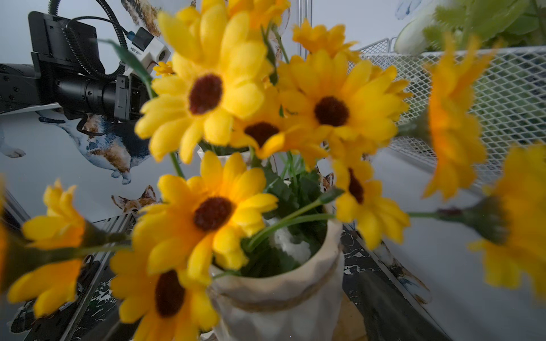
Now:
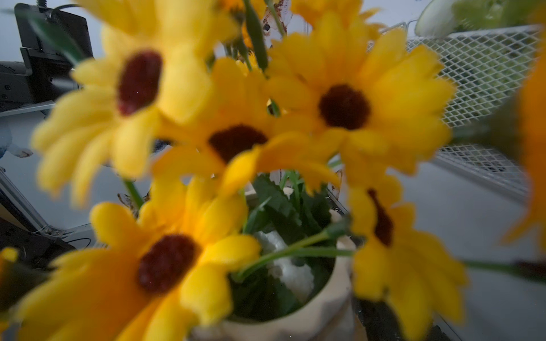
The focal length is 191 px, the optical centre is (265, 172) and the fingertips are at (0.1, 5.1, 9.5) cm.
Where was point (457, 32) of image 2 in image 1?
[428, 51]
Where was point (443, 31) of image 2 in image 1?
[416, 50]
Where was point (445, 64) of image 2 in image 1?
[419, 78]
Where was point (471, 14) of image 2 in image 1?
[439, 37]
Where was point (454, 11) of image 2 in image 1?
[425, 34]
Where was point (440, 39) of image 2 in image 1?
[415, 57]
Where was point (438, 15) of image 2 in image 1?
[412, 37]
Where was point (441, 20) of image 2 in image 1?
[414, 41]
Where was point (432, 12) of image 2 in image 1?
[407, 34]
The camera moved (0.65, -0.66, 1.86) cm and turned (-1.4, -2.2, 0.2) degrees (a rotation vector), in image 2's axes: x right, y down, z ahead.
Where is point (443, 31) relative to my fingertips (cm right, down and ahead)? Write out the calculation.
Same point in image 1: (416, 50)
Lens distortion: small
Corrected for the turn = (416, 50) rotated by (1.4, 2.2, -0.2) degrees = (431, 39)
Parallax in x = 431 - 443 = -12 px
Pixels from centre = 431 - 265 = 166 px
Depth = (focal length × move right - pixels from centre × move ahead) / parallax = (191 × 0.65 - 166 × 1.86) / (-12) = (124.15 - 308.76) / (-12) = -184.61 / (-12) = 15.4 cm
Right of the camera ≈ 14.4 cm
Down from the camera ≈ -10.6 cm
Offset = (right, down, depth) - fingertips = (14.4, -10.6, 15.4) - (0.1, 5.1, 9.5) = (14.3, -15.7, 5.9) cm
Between the fingers? no
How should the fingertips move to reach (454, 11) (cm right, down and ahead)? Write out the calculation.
Same point in image 1: (425, 34)
Lens distortion: small, but non-square pixels can throw off triangulation
Depth by eye ≈ 14.3 cm
Right of the camera ≈ 14.3 cm
Down from the camera ≈ -11.3 cm
Offset = (right, down, depth) - fingertips = (14.3, -11.3, 14.3) - (0.1, 5.1, 9.5) = (14.2, -16.4, 4.8) cm
Between the fingers? no
